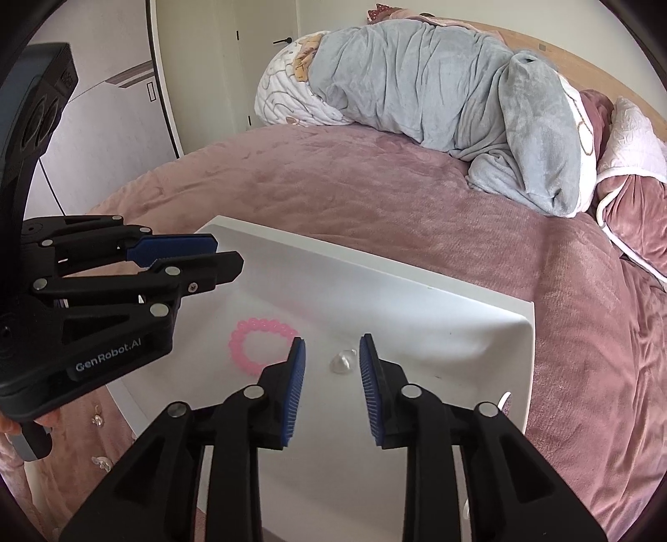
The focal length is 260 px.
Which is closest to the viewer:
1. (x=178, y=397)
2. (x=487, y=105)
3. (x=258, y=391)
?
(x=258, y=391)

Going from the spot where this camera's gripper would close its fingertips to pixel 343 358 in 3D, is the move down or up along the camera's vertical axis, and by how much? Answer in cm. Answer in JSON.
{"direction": "down", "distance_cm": 3.6}

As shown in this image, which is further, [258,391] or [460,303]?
[460,303]

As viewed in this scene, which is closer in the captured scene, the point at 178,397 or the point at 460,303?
the point at 460,303

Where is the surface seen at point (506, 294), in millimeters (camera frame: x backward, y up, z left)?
(-241, -19, -195)

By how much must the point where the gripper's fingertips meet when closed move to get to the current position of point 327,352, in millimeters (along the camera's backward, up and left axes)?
(-101, -33, 7)

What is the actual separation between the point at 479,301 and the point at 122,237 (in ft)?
0.688

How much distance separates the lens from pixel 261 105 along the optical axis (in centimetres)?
73.4

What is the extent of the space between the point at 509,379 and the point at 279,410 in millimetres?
137

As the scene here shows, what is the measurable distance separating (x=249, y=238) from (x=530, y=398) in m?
0.232

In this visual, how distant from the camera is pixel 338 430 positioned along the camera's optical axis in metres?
0.179

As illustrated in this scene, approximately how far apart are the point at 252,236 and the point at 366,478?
0.715 feet

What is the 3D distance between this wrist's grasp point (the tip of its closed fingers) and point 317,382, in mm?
99

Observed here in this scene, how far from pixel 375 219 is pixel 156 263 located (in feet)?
1.077

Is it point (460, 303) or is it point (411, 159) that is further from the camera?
point (411, 159)

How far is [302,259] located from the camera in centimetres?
19.4

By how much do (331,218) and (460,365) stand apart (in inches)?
11.32

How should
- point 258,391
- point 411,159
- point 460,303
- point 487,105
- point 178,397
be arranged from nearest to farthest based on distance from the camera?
1. point 258,391
2. point 460,303
3. point 178,397
4. point 487,105
5. point 411,159

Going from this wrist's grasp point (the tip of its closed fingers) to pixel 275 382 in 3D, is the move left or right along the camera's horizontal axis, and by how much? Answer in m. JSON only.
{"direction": "left", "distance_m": 0.022}

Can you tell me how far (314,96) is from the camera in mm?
648

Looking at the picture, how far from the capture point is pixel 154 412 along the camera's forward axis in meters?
0.182

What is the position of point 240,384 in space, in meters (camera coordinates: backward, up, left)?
(-0.211, -0.099, 0.086)

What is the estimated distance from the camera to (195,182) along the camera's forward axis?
1.605 feet

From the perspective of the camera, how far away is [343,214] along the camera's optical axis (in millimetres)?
398

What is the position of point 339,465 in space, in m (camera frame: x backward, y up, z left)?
(-0.159, -0.145, -0.004)

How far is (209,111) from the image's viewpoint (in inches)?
70.54

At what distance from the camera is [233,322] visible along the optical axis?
0.261 metres
